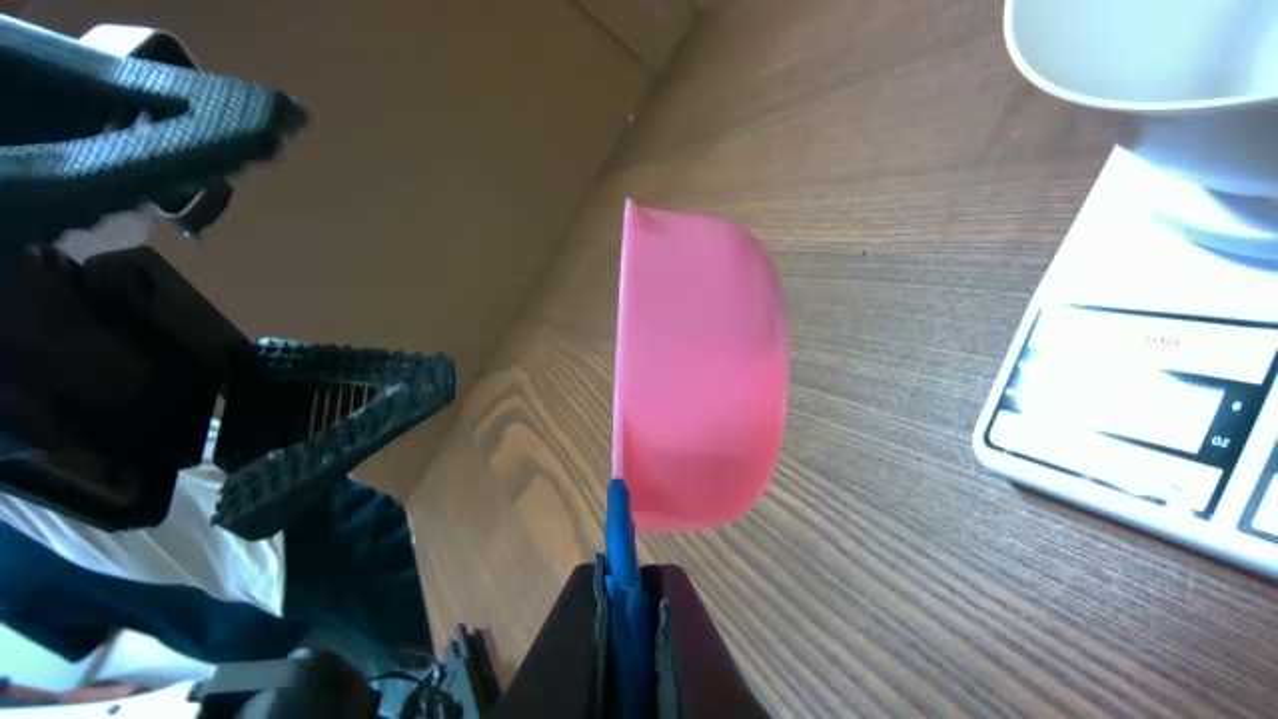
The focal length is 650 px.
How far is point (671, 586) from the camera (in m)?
0.08
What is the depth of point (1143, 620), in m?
0.18
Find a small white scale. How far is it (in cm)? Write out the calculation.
Position in the image: (1129, 416)
Edge pixels: (1119, 521), (1219, 253)
Apparent size = √((1219 − 1119)² + (521 − 253)²) = 286 px
Actual size ≈ 8.3 cm
Depth = focal length × actual size ÷ apparent size = 650 × 8.3 ÷ 286 = 18.9 cm
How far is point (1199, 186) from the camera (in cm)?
18.3
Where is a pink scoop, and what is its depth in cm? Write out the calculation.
Position in the image: (703, 326)
Edge pixels: (694, 528), (709, 217)
Apparent size = √((709 − 694)² + (528 − 217)²) = 311 px
Actual size ≈ 5.7 cm
Depth = focal length × actual size ÷ apparent size = 650 × 5.7 ÷ 311 = 11.9 cm
